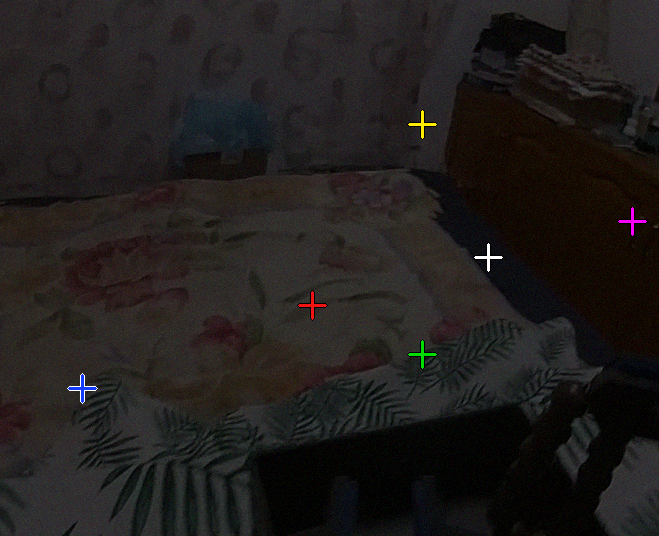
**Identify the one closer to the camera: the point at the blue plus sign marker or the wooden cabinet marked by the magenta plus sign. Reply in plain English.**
Between the point at the blue plus sign marker and the wooden cabinet marked by the magenta plus sign, the one closer to the camera is the point at the blue plus sign marker.

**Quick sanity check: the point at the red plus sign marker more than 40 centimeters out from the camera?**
yes

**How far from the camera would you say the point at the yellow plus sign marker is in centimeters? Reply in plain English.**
The camera sees the point at the yellow plus sign marker at a depth of 214.6 centimeters.

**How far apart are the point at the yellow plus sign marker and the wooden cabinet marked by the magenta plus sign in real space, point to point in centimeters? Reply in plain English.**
The estimated distance from the wooden cabinet marked by the magenta plus sign to the point at the yellow plus sign marker is 110.6 centimeters.

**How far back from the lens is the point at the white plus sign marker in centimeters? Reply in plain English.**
From the look of it, the point at the white plus sign marker is 111.1 centimeters from the camera.

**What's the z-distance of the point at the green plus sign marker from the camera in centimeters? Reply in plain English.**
The point at the green plus sign marker lies at roughly 73.0 centimeters from the camera.

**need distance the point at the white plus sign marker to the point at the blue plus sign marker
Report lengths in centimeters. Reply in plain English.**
The point at the white plus sign marker and the point at the blue plus sign marker are 87.9 centimeters apart.

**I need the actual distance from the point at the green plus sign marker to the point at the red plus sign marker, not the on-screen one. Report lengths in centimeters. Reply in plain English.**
As the crow flies, the point at the green plus sign marker to the point at the red plus sign marker is 23.0 centimeters.

